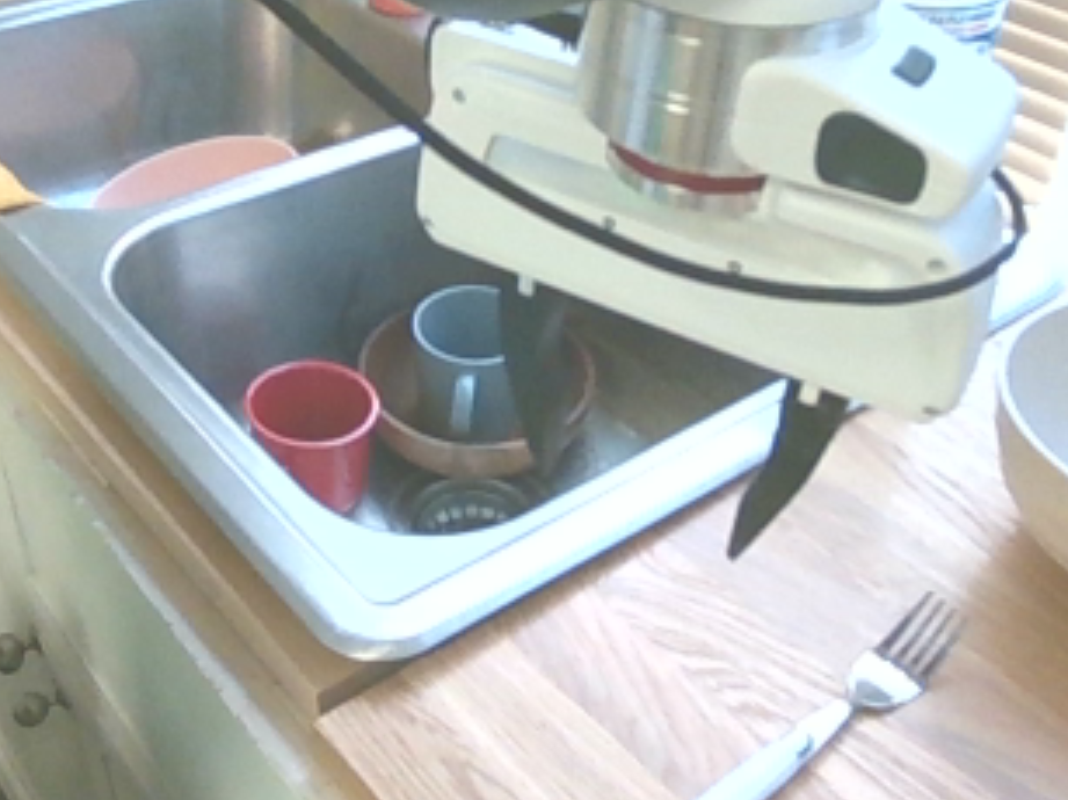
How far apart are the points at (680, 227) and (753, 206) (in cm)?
2.6
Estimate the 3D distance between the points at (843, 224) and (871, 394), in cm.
6.4
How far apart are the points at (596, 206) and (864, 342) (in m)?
0.095
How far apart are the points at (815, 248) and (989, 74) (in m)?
0.069
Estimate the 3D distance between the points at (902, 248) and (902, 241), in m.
0.008
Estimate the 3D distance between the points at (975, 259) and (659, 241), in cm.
10.0
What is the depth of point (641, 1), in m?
0.375
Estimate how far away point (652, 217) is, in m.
0.440
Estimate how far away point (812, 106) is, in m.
0.370
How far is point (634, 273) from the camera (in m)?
0.454
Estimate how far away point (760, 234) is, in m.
0.423
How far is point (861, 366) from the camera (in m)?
0.423
